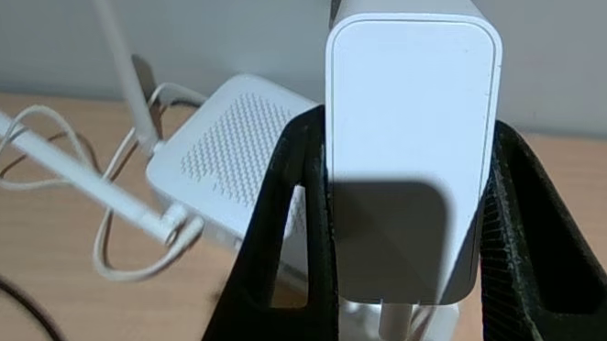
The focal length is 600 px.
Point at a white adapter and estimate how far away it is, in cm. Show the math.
Location: (415, 46)
Edges: (326, 140), (492, 140)
Apparent size = 492 − 326 = 166 px
Actual size ≈ 2.9 cm
Depth = focal length × actual size / apparent size = 600 × 2.9 / 166 = 10.5 cm
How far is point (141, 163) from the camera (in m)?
0.433
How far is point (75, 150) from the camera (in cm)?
43.7
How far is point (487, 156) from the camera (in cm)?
10.6
